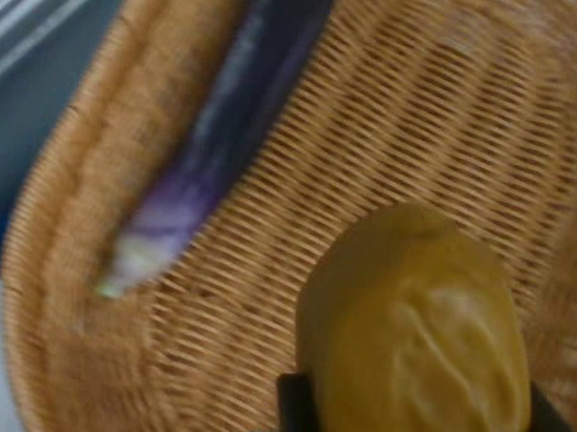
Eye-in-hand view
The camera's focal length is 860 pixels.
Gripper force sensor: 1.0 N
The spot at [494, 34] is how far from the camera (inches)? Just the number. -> 17.8
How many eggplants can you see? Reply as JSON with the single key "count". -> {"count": 1}
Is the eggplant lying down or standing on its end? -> Lying down
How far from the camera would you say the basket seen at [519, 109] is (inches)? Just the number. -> 17.3
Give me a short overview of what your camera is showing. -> A woven tan basket fills most of the view, with a long dark purple eggplant lying near its rim. A shiny yellow-brown object, possibly a bell pepper, is close to the camera, with dark gripper parts beside it at the bottom edge.
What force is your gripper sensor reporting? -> 1.0 N
